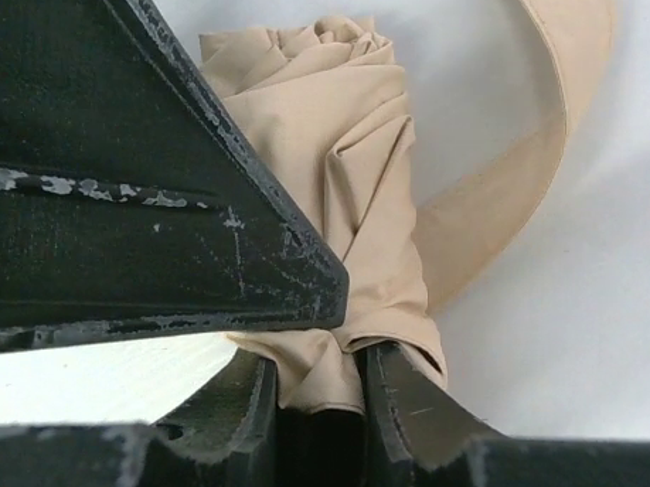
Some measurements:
Would you say the spot at pixel (x=217, y=60) is behind the spot at pixel (x=126, y=265), depth-wise, from the camera's view?
(A) No
(B) Yes
Answer: B
Estimate the camera's range to the spot at pixel (x=240, y=193).
(A) 11.6 centimetres
(B) 6.6 centimetres
Answer: A
In this picture, how far from the camera is the spot at pixel (x=3, y=340)?
(A) 9.7 centimetres
(B) 14.4 centimetres
(C) 6.5 centimetres
(D) 4.4 centimetres
Answer: A
please estimate depth for the spot at pixel (x=23, y=196)
(A) 3.8 centimetres
(B) 14.9 centimetres
(C) 9.4 centimetres
(D) 6.0 centimetres
Answer: C
how far away is the spot at pixel (x=72, y=242) from the camera in this shot
(A) 4.6 centimetres
(B) 47.5 centimetres
(C) 10.0 centimetres
(D) 21.8 centimetres
Answer: C
Next, the distance between the spot at pixel (x=126, y=265) and the spot at pixel (x=240, y=193).
(A) 5.0 centimetres
(B) 1.4 centimetres
(C) 0.8 centimetres
(D) 2.7 centimetres
Answer: D
How far off is the spot at pixel (x=70, y=164) from whoever took this picture?
(A) 9.8 centimetres
(B) 5.8 centimetres
Answer: A
